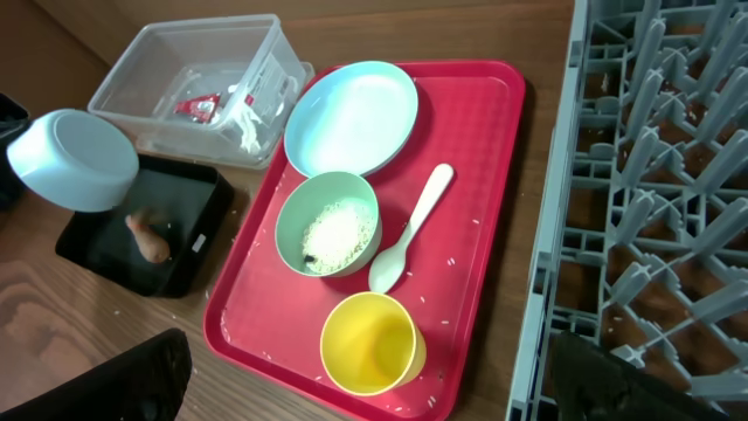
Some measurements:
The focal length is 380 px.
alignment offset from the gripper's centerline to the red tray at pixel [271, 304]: Left 113 mm, then down 204 mm
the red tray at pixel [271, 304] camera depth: 429 mm
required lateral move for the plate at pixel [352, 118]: Left
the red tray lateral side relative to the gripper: Left
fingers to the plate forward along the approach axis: 433 mm
